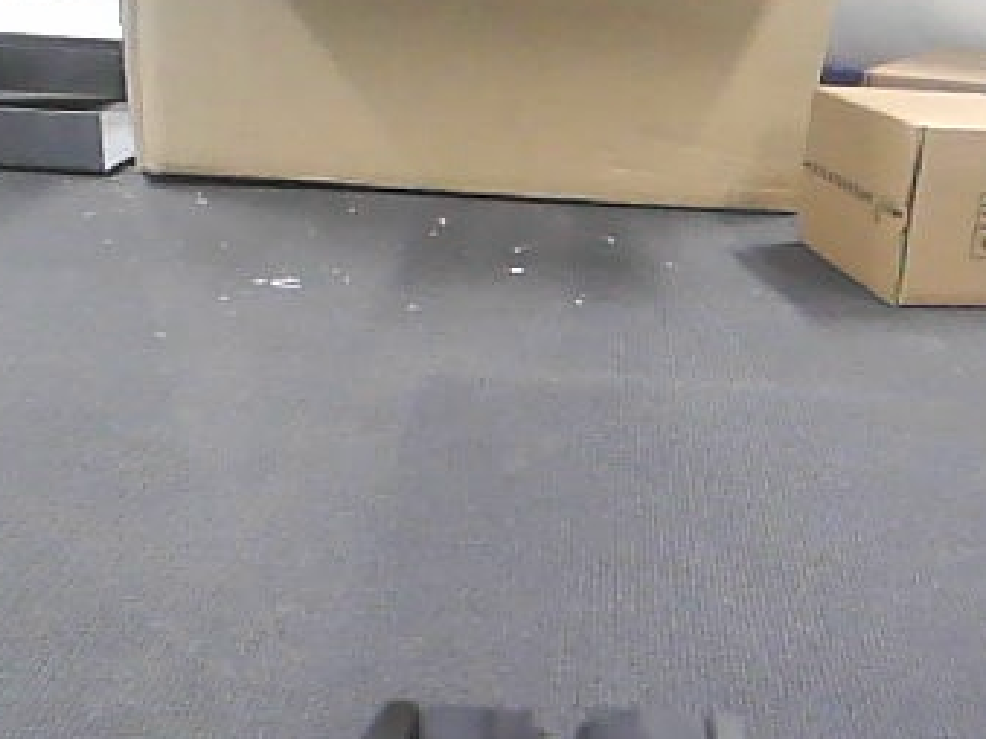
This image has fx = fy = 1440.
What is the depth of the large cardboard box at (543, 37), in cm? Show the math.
Real span ≈ 43.2 cm
Edges: (129, 37), (824, 37)
Span in pixels = 824 - 129 = 695 px
Depth = focal length * real span / span in pixels = 1440 * 43.2 / 695 = 89.5 cm
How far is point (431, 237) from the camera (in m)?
0.834
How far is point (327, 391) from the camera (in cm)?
59.4
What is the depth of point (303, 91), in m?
0.901
